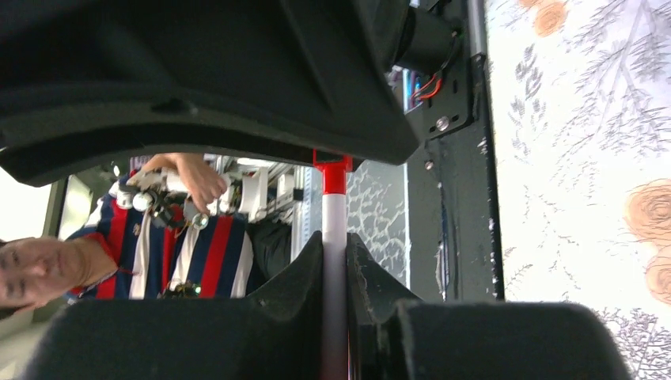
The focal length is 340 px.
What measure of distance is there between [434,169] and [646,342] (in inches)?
9.12

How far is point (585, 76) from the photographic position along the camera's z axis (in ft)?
0.825

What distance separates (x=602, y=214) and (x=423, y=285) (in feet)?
0.644

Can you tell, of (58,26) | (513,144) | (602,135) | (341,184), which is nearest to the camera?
(58,26)

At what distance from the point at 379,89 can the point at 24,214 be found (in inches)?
182.13

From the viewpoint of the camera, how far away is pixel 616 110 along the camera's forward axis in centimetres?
23.1

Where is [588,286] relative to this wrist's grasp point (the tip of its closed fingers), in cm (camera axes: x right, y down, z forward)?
(17.6, 4.6, 8.8)

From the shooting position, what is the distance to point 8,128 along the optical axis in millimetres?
63

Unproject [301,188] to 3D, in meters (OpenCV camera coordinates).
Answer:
(-0.087, -0.014, 0.792)

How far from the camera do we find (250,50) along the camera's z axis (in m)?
0.090

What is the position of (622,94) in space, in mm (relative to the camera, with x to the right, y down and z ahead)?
(192, -67, 229)

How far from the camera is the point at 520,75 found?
30.2 centimetres

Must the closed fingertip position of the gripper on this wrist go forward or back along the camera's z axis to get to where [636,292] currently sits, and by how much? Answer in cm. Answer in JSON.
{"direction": "forward", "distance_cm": 6.3}

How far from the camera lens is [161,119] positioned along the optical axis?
0.083 meters

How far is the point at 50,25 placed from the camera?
6.1cm

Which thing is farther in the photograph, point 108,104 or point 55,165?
point 55,165

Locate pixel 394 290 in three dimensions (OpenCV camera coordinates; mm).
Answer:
(13, 23, 82)

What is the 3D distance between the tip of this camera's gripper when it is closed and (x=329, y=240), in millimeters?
29

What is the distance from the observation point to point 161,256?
3.256 ft

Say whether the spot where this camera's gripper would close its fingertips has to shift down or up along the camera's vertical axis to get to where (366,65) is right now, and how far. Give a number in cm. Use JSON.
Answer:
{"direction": "up", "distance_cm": 6.0}

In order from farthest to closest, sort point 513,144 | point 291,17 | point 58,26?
1. point 513,144
2. point 291,17
3. point 58,26

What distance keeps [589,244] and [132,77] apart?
28.3 cm

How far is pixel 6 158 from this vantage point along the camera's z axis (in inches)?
3.76

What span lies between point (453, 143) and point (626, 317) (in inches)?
8.32

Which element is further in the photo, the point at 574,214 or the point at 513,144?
the point at 513,144
